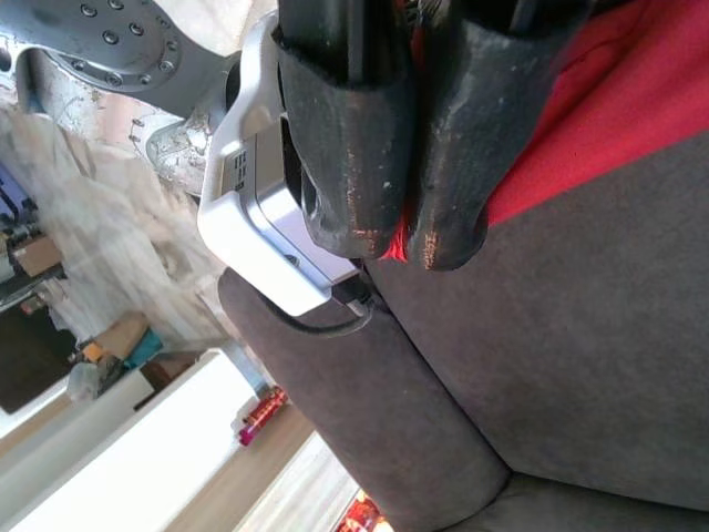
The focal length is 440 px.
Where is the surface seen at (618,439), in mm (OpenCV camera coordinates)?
(305, 197, 505)

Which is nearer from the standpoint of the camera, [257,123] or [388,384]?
[257,123]

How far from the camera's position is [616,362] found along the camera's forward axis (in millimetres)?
444

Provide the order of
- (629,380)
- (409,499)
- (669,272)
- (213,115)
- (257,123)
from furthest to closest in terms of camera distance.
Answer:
1. (409,499)
2. (629,380)
3. (669,272)
4. (213,115)
5. (257,123)

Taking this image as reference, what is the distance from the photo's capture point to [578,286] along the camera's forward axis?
427 mm

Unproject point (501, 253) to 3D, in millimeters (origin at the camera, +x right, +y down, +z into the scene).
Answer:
(154, -19, 470)

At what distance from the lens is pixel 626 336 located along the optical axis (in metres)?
0.421

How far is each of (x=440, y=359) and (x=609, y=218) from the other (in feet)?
1.043

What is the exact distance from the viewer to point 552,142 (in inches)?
3.33

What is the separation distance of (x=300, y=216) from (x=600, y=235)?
1.213ft

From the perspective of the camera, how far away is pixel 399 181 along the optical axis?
0.213 ft

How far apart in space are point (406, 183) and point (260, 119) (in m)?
0.088

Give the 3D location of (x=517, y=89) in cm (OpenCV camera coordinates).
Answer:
(2.0, -2.3, 5.5)

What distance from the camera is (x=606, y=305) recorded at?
418 mm

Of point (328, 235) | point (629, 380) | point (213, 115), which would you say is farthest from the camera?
point (629, 380)

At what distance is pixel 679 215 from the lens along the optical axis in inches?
13.83

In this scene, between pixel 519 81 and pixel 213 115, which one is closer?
pixel 519 81

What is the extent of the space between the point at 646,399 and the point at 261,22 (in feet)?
1.636

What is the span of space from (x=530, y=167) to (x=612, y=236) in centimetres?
35.9

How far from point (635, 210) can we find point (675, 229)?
3.4 centimetres

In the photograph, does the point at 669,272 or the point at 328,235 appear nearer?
the point at 328,235

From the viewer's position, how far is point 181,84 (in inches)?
7.50

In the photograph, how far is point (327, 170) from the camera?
6.3 centimetres
